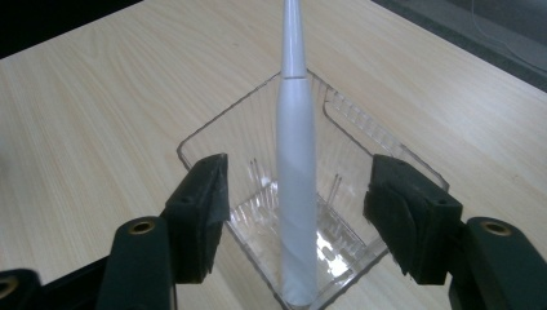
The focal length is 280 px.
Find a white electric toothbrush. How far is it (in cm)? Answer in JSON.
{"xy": [294, 101], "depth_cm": 15.3}
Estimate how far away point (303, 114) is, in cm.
15.4
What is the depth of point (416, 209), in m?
0.08
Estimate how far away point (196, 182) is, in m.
0.08
